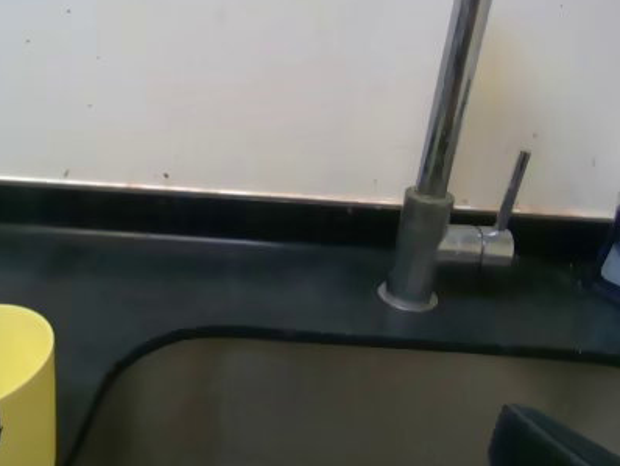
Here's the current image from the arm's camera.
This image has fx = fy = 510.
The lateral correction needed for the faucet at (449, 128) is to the right.
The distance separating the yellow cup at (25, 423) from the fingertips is 16 centimeters.
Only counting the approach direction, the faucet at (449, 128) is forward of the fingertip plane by 29 centimeters.
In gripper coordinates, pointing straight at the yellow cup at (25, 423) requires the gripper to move down.
